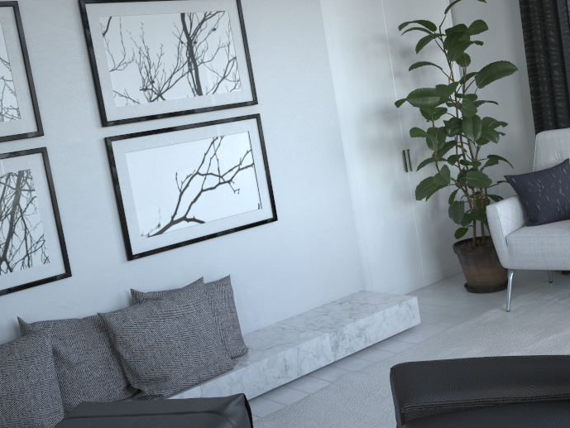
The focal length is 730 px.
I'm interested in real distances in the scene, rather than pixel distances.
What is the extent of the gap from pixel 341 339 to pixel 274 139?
1006 millimetres

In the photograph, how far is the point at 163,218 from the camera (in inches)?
125

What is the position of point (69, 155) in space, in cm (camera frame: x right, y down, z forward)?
(-86, -24, 294)

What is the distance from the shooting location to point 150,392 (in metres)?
2.77

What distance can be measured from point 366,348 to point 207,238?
90 cm

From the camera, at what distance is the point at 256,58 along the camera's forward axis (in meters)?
3.49

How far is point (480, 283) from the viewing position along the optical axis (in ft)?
13.2

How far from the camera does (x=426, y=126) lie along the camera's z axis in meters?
4.36

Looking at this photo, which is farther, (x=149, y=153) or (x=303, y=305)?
(x=303, y=305)

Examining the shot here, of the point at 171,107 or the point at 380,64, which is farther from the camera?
the point at 380,64

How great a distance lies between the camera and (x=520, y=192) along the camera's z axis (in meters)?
3.66

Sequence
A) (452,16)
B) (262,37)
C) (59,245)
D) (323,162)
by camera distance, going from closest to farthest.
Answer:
1. (59,245)
2. (262,37)
3. (323,162)
4. (452,16)

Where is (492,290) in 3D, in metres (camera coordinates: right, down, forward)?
(1.13, 0.41, 3.98)

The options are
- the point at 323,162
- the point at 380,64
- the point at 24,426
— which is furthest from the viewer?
the point at 380,64

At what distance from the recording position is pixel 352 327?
334 cm

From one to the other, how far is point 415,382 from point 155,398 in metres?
1.28

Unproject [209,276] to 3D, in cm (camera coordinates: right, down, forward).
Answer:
(-34, 28, 334)

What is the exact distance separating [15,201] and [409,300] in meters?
1.86

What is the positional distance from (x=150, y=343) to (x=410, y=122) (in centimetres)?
219

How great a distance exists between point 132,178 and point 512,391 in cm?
187

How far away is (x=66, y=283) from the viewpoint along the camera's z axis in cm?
293

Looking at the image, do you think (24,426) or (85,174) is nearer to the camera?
(24,426)

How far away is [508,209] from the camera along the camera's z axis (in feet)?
11.8
